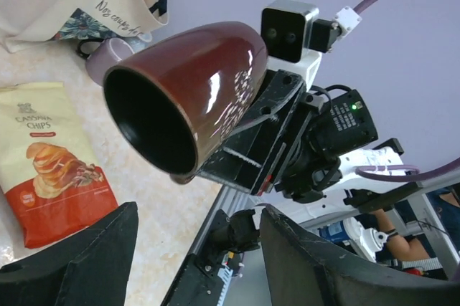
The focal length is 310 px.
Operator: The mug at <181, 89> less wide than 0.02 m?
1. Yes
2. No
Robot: 2.
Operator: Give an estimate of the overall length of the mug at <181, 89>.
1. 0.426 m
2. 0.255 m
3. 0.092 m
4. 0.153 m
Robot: 3.
